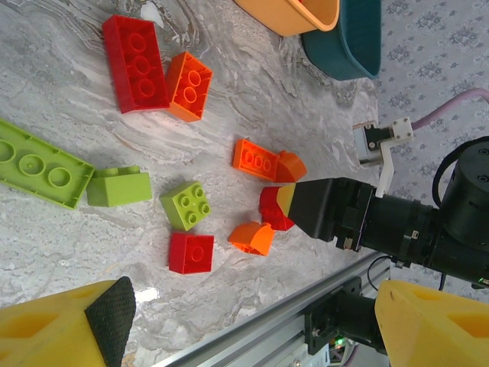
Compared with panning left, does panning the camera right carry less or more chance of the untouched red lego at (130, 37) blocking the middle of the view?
less
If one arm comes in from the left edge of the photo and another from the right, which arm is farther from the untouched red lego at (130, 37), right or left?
right
